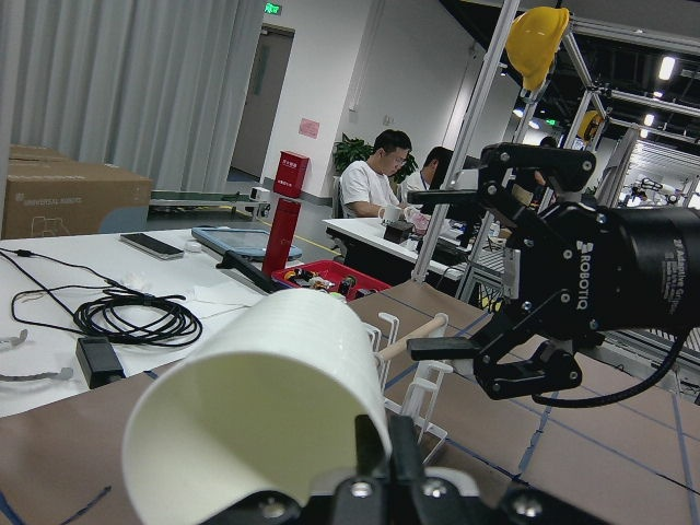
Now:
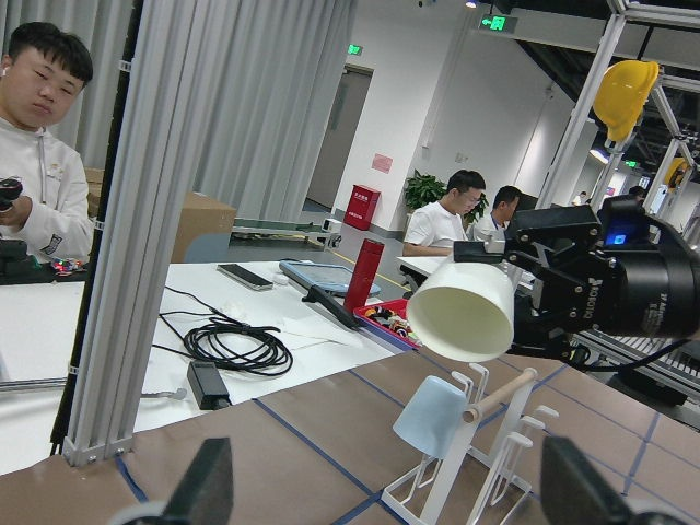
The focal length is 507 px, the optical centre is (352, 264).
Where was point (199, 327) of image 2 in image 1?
[92, 301]
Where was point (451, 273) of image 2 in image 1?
moved
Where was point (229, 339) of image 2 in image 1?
[128, 312]
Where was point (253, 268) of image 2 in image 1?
[162, 237]
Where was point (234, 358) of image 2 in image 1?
[133, 331]
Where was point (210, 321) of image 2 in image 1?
[106, 293]
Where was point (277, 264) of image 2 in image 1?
[189, 231]
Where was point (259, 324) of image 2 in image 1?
[165, 293]
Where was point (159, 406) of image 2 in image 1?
[39, 389]
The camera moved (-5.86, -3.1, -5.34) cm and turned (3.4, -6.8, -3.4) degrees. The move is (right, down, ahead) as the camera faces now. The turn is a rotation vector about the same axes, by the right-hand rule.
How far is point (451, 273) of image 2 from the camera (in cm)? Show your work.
Same point in image 1: it moved, so can't triangulate
Estimated depth: about 42.5 cm
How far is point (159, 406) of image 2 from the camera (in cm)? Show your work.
Same point in image 1: (39, 389)
Lens distortion: small
Corrected for the turn = (39, 389) rotated by (-3.4, 6.8, 3.4) degrees = (106, 396)
Parallax in x = 106 - 159 = -53 px
Pixels from centre = 106 - 352 = -246 px
Depth = (focal length * move right - pixels from centre * move ahead) / parallax = (507 * (-5.86) - (-246) * (-5.34)) / (-53) = (-2971.02 - 1313.64) / (-53) = -4284.66 / (-53) = 80.8 cm
